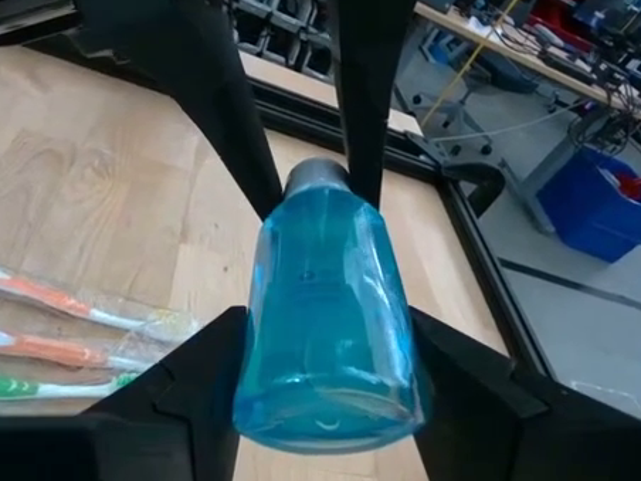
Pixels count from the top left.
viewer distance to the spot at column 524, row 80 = 285.7 cm
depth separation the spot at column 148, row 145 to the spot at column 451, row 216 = 14.9 cm
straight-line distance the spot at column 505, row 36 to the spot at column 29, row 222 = 241.7 cm
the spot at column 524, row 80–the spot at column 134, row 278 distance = 304.5 cm
